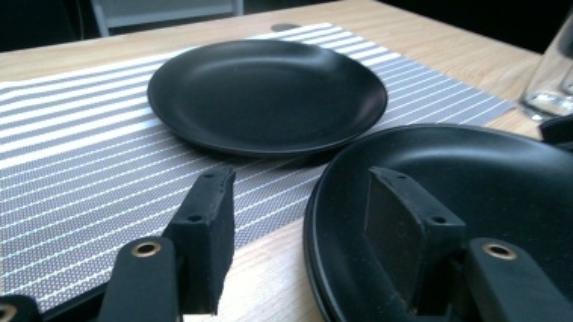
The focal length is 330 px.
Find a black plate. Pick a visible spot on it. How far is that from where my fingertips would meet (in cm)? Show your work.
Where the fingertips would meet: at (298, 196), depth ≈ 11.4 cm
Black plate: at (254, 97), depth ≈ 31.3 cm
Ahead = object depth - fingertip depth = 31.3 - 11.4 = 19.9 cm
Right of the fingertips ≈ -2.4 cm
Down from the fingertips ≈ -8.1 cm
Distance = √(ahead² + right² + down²) = √(19.9² + (-2.4)² + (-8.1)²) = 21.6 cm
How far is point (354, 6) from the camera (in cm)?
59.5
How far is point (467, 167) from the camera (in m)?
0.225
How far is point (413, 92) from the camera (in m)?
0.351
